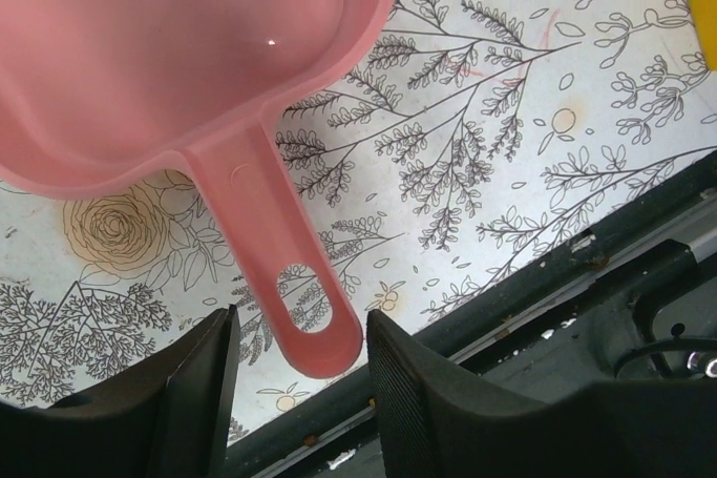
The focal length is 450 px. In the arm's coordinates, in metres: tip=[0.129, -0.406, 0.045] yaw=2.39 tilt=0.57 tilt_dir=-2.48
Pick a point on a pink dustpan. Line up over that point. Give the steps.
Pink dustpan: at (96, 94)
Where the gripper would land: (292, 278)
Offset right in the image ≈ -0.067 m
Offset up in the image ≈ 0.070 m
Image right, in the arm's axes = (cos(yaw), sin(yaw)) = (cos(2.39), sin(2.39)) = (-0.731, 0.683)
Image up, in the arm's axes = (-sin(yaw), cos(yaw)) = (-0.683, -0.731)
Move = offset right × image right + offset up × image up = -0.067 × (-0.731, 0.683) + 0.070 × (-0.683, -0.731) = (0.001, -0.097) m
Target = tip + move = (0.129, -0.406) + (0.001, -0.097) = (0.130, -0.503) m
Distance to move = √(0.001² + (-0.097)²) = 0.097 m
Lined up before moving (within 0.02 m)? 0.097 ≥ 0.02, so no
